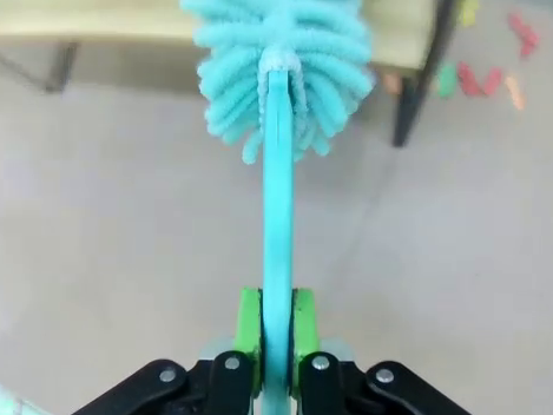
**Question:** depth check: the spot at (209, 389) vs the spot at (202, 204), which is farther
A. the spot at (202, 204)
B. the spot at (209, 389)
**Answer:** A

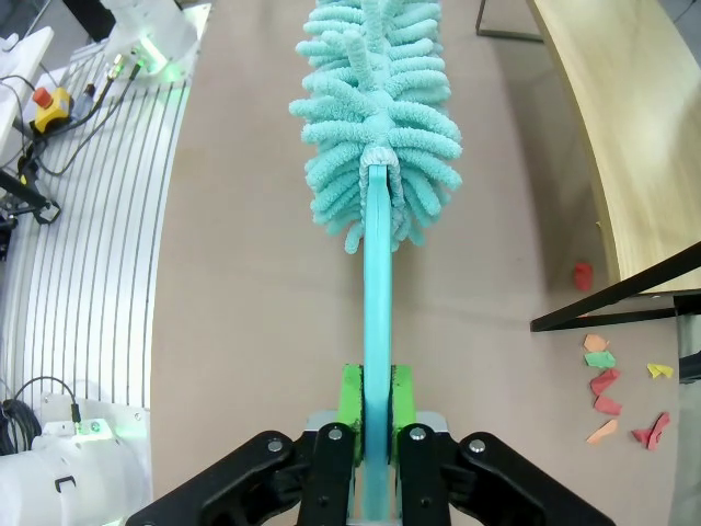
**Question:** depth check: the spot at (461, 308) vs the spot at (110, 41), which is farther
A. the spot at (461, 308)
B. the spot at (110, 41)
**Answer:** B

